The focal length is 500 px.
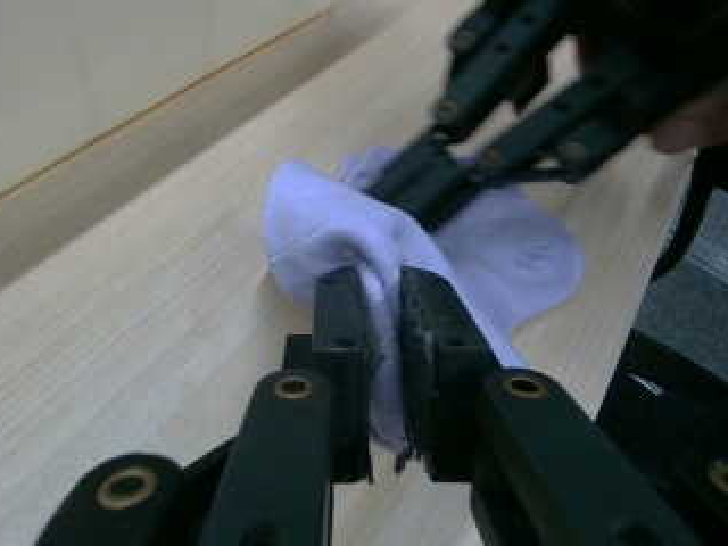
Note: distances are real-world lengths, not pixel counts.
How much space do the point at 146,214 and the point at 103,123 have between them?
0.132 ft

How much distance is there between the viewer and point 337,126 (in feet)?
0.736

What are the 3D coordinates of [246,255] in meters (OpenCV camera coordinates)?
(-0.042, -0.006, 0.176)

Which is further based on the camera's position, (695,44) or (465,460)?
(695,44)

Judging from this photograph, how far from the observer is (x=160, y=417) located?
0.139 m

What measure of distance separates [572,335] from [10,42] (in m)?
0.206

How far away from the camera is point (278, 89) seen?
0.228 metres

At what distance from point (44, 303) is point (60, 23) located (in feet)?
0.273

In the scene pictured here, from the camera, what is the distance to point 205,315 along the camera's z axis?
0.524 feet

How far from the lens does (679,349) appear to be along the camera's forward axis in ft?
3.266

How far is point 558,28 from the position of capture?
0.514 ft

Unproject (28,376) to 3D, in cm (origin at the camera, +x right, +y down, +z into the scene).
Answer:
(-9.6, 3.0, 13.6)

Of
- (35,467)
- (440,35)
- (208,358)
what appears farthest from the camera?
(440,35)

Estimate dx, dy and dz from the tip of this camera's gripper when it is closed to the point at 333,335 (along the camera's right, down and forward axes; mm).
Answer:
(-9, 2, -38)

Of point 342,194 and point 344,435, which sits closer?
point 344,435

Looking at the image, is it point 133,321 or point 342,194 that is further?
point 133,321

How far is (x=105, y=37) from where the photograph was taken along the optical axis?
154 millimetres

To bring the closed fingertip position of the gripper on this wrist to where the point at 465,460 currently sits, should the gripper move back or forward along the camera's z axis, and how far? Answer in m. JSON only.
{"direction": "back", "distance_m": 0.039}

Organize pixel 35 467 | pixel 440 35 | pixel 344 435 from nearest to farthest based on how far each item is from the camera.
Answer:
1. pixel 344 435
2. pixel 35 467
3. pixel 440 35

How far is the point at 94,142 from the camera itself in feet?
0.599

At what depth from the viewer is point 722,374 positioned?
98.8 centimetres

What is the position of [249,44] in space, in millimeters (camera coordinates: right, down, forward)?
(-53, -106, 225)

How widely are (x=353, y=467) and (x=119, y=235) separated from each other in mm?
133

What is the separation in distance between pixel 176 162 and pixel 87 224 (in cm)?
4.2

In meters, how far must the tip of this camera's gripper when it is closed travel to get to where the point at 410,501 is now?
0.067

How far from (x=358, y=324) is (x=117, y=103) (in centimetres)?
15.2

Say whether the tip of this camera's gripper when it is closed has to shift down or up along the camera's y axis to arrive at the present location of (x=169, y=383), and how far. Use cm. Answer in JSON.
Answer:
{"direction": "down", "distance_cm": 2.6}
